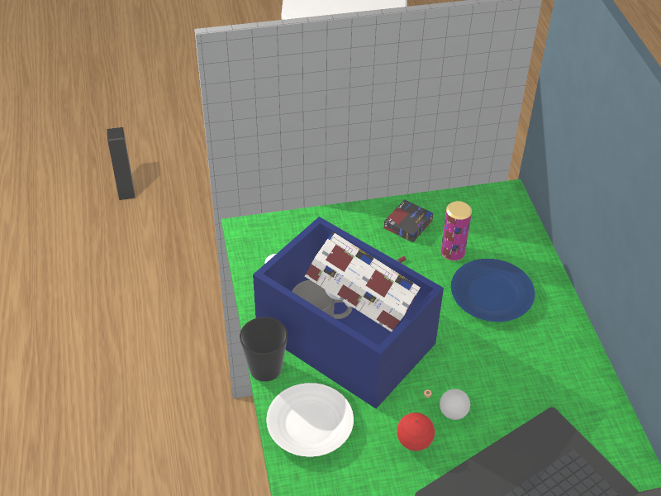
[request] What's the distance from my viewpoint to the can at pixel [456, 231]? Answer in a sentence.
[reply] The depth is 2.08 m.
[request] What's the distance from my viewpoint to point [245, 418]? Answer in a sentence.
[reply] The depth is 2.87 m.
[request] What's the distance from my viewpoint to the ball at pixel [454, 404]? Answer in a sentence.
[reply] The depth is 1.83 m.
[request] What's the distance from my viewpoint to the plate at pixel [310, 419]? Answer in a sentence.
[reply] The depth is 1.86 m.
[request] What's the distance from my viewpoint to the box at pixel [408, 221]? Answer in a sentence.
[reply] The depth is 2.19 m.
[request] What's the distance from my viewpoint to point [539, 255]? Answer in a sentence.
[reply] The depth is 2.16 m.
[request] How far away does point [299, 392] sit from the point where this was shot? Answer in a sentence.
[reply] I'd estimate 1.89 m.
